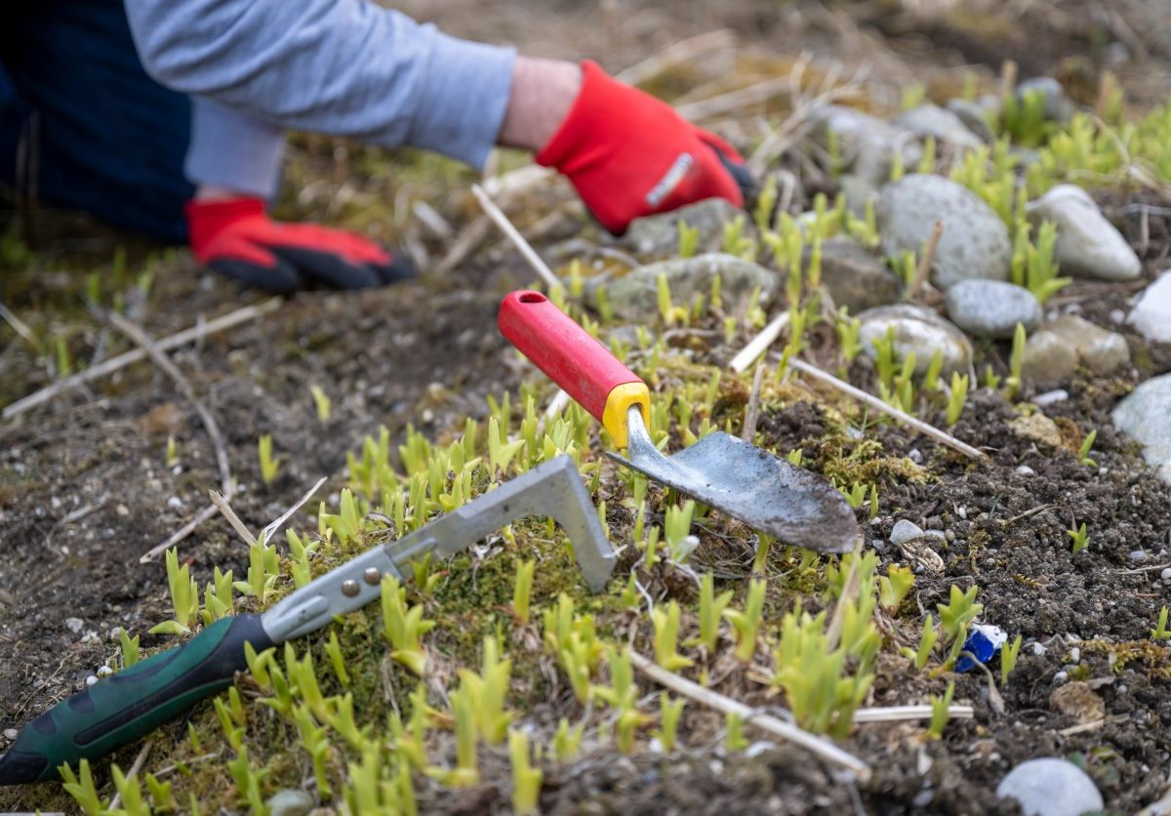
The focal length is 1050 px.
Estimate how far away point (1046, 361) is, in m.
2.309
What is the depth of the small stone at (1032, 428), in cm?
212.1
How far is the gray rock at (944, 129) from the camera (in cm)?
325.4
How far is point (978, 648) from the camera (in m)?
1.678
